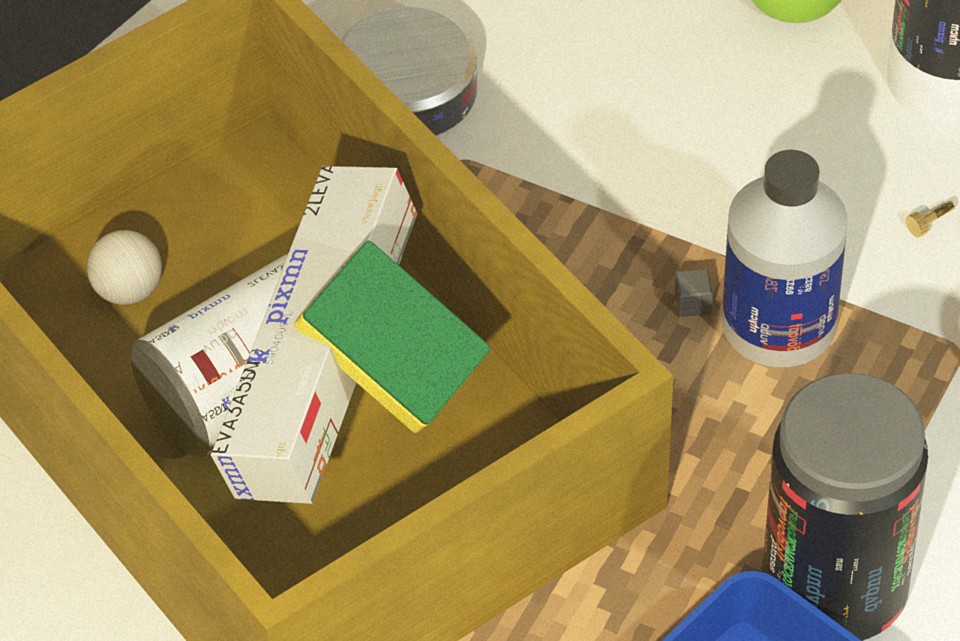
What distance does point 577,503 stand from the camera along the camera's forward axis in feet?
6.12

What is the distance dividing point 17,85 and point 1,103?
1.07 metres

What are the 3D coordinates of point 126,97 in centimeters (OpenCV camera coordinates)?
(-20.3, -12.8, 201.5)

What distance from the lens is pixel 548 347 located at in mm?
1929

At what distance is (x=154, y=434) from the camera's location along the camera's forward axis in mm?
1967

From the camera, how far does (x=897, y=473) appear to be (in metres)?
1.77

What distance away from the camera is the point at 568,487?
1.85 metres

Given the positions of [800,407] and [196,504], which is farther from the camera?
[196,504]

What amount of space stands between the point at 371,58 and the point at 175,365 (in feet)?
0.93

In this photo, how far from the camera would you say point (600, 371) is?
6.186ft

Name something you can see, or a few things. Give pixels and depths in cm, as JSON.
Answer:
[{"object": "box", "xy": [294, 365], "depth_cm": 184.9}, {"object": "bolt", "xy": [922, 221], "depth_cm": 204.2}]

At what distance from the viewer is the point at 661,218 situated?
2063 mm

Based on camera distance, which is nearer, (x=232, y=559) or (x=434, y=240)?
(x=232, y=559)

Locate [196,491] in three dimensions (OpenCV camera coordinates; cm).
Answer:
(-15.7, 9.5, 194.3)

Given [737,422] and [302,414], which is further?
[737,422]

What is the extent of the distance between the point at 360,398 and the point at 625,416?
0.666 ft

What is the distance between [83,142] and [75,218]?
2.39 inches

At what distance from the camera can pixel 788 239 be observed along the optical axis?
191.7 centimetres
